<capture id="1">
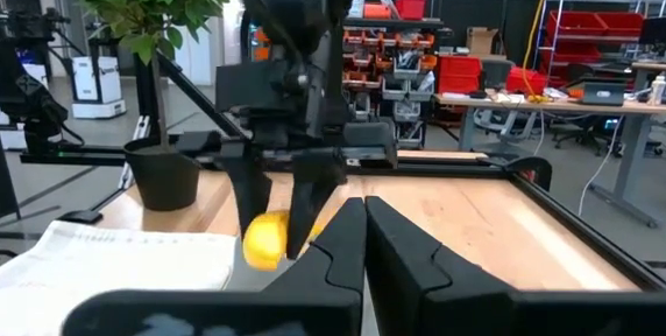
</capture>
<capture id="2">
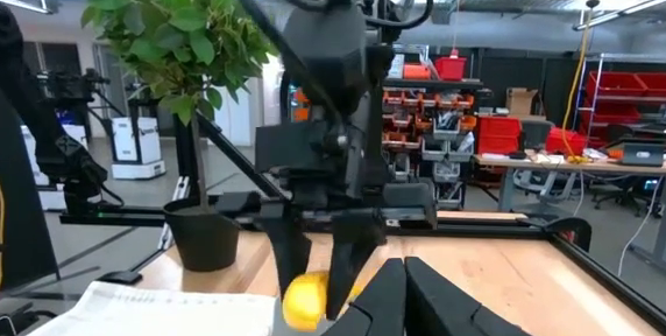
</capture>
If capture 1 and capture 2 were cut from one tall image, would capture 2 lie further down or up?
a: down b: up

b

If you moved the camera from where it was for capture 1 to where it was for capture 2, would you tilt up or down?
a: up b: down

a

